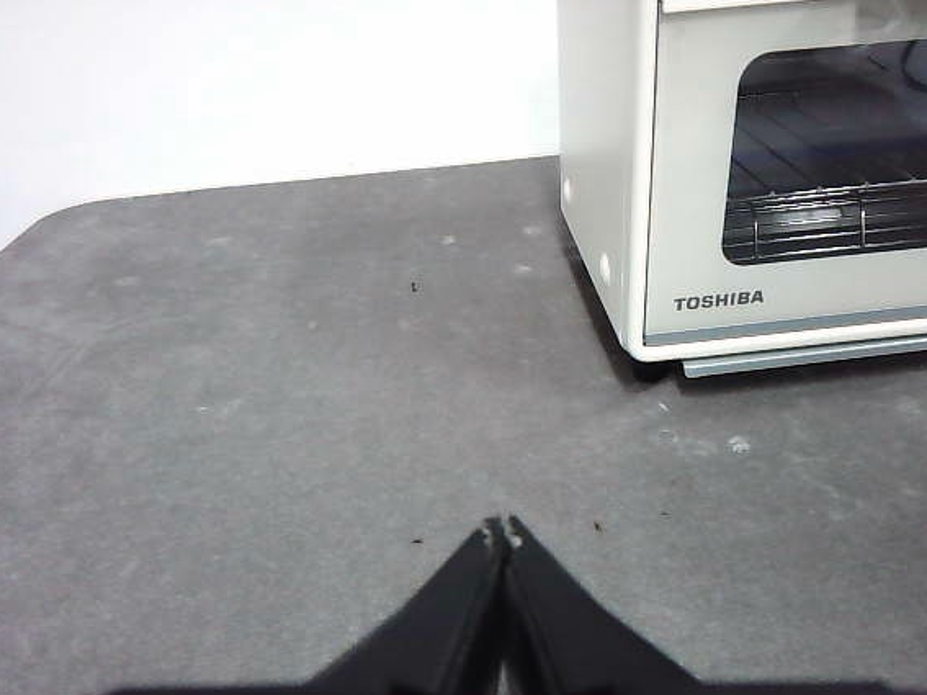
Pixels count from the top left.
Input: Which way to the oven from the tool tip, left or right?
Output: Right
Input: How far is the oven from the tool's pointing line, up or down, in the wrist camera image?
Output: 1.7 cm up
Input: How much approach distance remains between the fingertips and the oven?
Output: 22.5 cm
